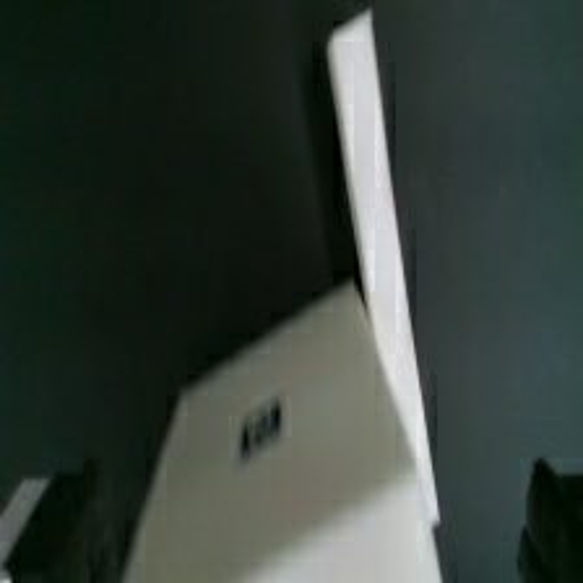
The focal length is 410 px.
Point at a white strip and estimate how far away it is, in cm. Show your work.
Pixel: (350, 50)
Opposite edges: (362, 272), (401, 266)
Span in the image = √((401 − 362)² + (272 − 266)²) = 39 px
Physical span ≈ 2.2 cm
Depth = focal length × physical span ÷ span in the image = 410 × 2.2 ÷ 39 = 23.1 cm
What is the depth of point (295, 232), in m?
0.26
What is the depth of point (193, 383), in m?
0.27
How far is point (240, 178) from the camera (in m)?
0.25
